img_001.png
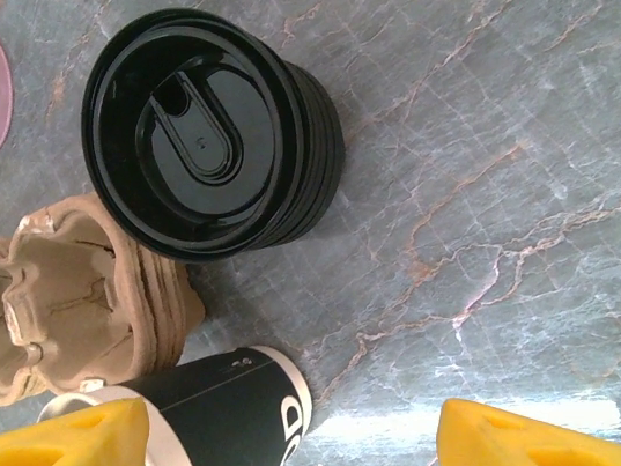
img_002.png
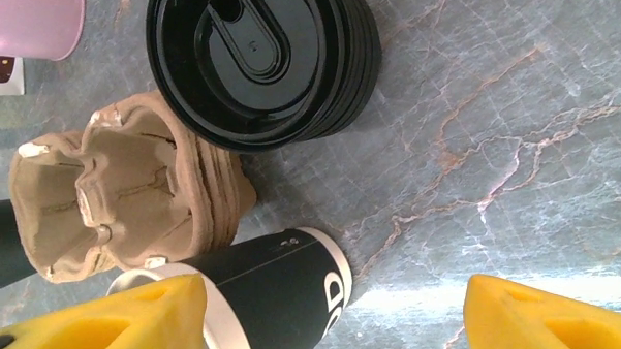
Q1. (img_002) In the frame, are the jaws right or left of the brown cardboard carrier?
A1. right

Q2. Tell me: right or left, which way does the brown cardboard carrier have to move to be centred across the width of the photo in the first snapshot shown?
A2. right

